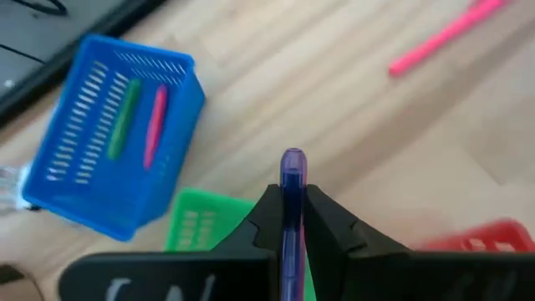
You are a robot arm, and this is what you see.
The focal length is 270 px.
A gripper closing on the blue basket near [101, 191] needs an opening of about 11.6 centimetres.
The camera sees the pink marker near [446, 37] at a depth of 22.9 centimetres.
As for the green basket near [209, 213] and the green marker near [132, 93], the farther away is the green marker.
